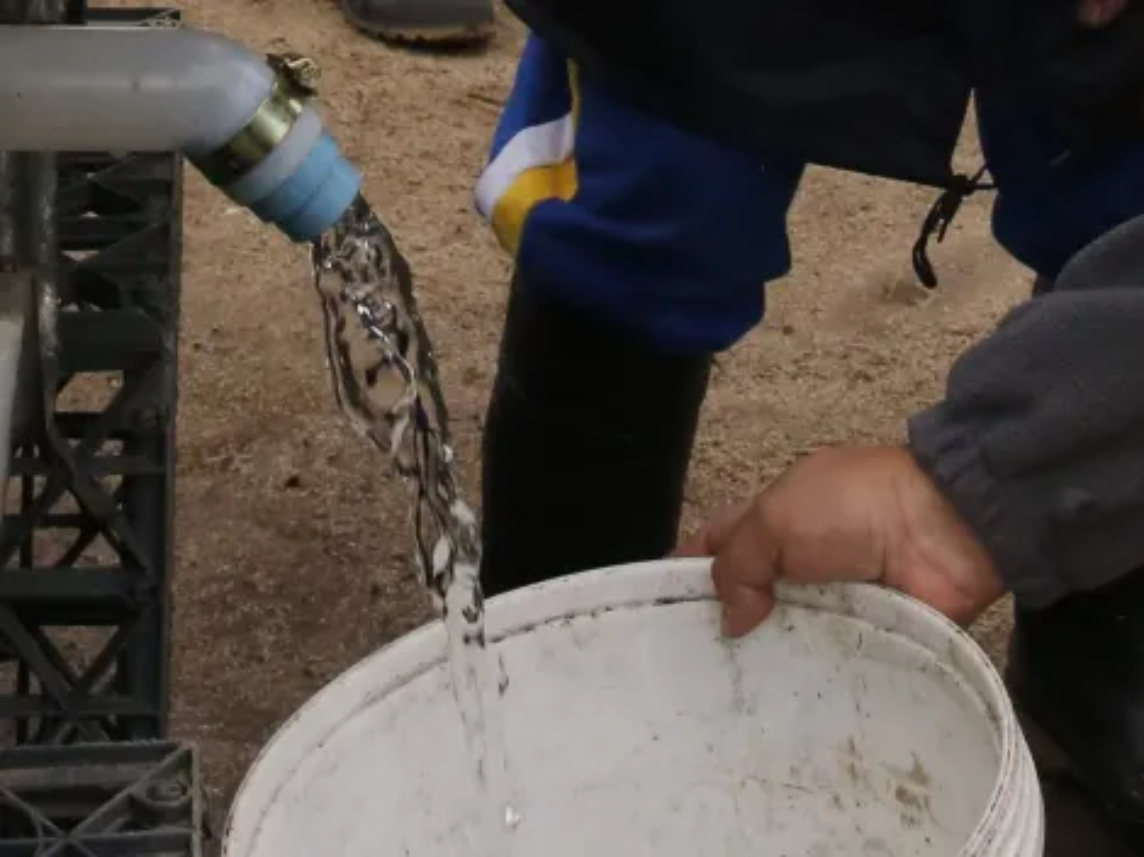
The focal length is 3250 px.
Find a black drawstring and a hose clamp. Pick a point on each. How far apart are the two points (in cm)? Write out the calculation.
Black drawstring: at (943, 220), depth ≈ 173.4 cm
Hose clamp: at (266, 120), depth ≈ 126.2 cm
Gap in the image plane ≈ 31.7 cm
Depth gap = 173.4 - 126.2 = 47.2 cm
Straight-line distance = √(gap in the image plane² + depth gap²) = √(31.7² + 47.2²) = 56.9 cm
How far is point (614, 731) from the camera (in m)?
1.51
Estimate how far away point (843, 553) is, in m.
1.41
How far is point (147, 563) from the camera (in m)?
1.62
